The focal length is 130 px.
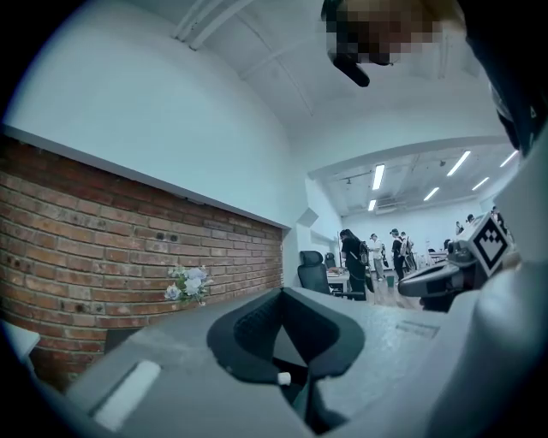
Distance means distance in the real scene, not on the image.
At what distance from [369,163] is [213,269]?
1.914 metres

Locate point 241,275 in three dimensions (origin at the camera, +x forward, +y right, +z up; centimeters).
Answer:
(87.6, -25.2, -39.5)

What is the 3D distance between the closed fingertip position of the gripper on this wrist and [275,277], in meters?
1.197

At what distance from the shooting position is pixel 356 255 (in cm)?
188.8

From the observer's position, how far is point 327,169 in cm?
148.1

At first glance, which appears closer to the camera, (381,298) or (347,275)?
(347,275)

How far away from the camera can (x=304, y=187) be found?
4.616 ft

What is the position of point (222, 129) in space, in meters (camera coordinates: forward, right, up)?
(0.755, -0.383, 0.649)

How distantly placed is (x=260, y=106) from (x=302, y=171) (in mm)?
1014

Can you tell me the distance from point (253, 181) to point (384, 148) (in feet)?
4.658

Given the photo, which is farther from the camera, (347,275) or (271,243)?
(347,275)

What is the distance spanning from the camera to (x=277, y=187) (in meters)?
1.275

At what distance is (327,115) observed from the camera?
1.495m

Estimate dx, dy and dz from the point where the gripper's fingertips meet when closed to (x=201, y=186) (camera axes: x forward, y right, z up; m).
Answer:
(0.490, -0.395, 0.233)

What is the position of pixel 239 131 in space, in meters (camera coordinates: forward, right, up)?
(0.906, -0.305, 0.739)

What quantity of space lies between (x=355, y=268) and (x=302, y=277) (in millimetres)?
1320

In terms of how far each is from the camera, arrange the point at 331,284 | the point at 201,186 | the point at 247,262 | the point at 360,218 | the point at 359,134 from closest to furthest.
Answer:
the point at 201,186 → the point at 247,262 → the point at 359,134 → the point at 331,284 → the point at 360,218

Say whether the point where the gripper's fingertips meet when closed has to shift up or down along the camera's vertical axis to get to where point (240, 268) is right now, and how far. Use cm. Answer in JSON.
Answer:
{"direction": "down", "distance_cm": 28.3}

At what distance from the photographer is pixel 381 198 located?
442.4 cm

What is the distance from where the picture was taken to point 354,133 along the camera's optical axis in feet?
4.085

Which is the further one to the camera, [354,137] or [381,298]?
[381,298]

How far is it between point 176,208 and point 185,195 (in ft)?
0.287

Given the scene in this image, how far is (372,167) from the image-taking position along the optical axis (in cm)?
276.8

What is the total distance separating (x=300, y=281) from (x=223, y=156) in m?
1.151

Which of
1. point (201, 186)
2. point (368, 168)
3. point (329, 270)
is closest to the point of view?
point (201, 186)

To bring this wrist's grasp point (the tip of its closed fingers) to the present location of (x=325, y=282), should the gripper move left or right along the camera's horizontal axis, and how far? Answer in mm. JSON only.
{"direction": "right", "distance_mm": 526}

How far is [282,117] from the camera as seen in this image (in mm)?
1692
